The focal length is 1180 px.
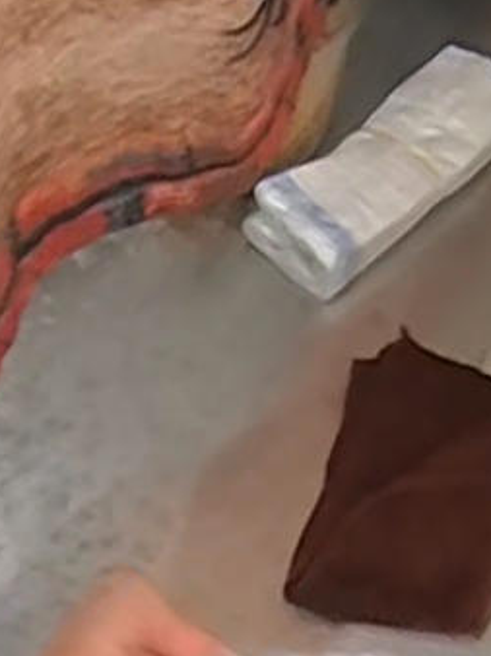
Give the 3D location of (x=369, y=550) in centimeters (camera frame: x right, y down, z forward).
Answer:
(7.0, 12.5, 65.4)

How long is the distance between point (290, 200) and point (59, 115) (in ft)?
0.79

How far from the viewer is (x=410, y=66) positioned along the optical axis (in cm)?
86.3

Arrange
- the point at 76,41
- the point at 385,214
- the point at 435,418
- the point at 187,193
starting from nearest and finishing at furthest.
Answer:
1. the point at 76,41
2. the point at 187,193
3. the point at 435,418
4. the point at 385,214

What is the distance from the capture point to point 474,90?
832 millimetres

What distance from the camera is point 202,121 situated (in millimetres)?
586

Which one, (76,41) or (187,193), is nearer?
(76,41)

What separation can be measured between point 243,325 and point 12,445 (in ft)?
0.56

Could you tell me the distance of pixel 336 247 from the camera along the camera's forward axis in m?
0.76

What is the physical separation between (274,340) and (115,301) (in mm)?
104

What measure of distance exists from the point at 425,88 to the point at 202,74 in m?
0.32

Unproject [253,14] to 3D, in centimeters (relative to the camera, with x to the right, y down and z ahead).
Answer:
(0.4, -13.7, 54.6)

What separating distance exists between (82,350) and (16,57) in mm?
256

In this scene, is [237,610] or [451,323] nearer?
[237,610]

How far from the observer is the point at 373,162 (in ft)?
2.61

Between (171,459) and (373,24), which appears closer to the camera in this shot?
(171,459)

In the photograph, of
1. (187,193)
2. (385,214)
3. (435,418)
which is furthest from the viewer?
(385,214)

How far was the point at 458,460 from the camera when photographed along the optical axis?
67.3cm

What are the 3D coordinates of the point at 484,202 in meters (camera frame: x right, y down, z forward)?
(0.167, -0.087, 0.838)

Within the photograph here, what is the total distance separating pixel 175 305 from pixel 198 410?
8.1cm

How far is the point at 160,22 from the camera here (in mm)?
528

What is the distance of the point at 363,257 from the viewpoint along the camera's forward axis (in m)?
0.77

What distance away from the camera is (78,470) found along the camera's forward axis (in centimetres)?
68.6
